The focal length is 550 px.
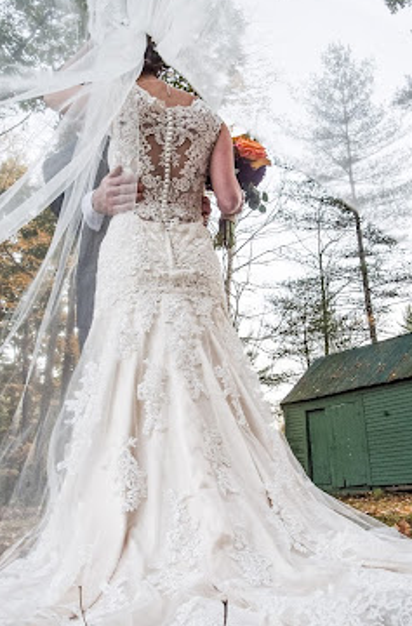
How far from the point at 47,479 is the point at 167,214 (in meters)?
1.45

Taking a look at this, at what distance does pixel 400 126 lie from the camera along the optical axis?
233 cm

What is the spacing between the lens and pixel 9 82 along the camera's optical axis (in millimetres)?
2148

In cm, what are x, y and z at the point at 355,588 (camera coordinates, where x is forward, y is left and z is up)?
(176, -47, -87)

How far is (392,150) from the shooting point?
239cm

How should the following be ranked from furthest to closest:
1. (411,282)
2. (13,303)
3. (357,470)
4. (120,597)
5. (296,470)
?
1. (411,282)
2. (357,470)
3. (296,470)
4. (13,303)
5. (120,597)

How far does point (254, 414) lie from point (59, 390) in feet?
3.20

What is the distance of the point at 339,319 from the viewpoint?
1791 cm

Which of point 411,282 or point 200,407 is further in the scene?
point 411,282

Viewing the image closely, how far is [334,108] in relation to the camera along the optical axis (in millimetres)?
2639

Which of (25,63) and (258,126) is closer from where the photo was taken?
(25,63)

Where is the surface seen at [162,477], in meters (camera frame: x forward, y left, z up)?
(2.34, 0.19, -0.70)

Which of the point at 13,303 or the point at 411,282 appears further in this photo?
the point at 411,282

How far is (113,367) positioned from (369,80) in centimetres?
169

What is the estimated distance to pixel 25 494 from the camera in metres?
2.12

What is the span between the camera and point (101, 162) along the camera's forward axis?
2.91m

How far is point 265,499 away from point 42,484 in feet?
3.15

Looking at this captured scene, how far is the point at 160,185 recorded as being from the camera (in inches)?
114

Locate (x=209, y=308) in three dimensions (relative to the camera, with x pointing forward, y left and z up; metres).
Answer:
(2.82, -0.01, 0.02)

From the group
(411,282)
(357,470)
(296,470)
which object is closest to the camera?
(296,470)

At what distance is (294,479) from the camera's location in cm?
268

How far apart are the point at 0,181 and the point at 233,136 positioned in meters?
1.85

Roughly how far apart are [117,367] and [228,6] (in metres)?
1.85
